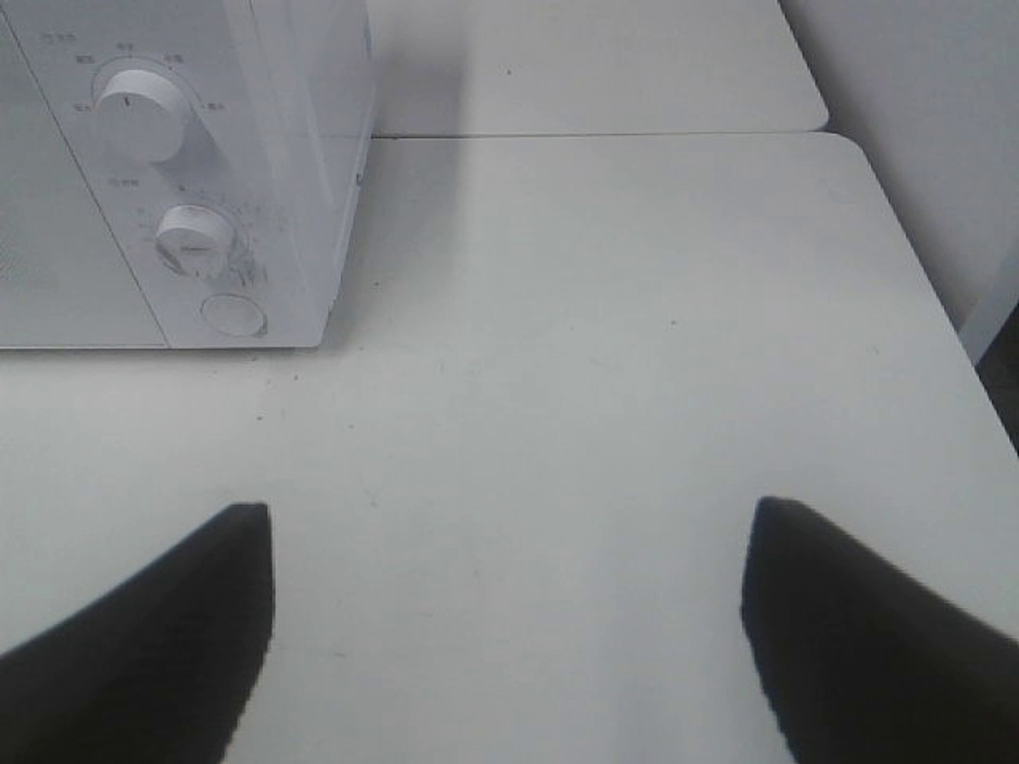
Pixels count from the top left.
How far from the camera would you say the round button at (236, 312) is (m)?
It's roughly 0.462 metres from the lens.
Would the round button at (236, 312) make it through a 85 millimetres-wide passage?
Yep.
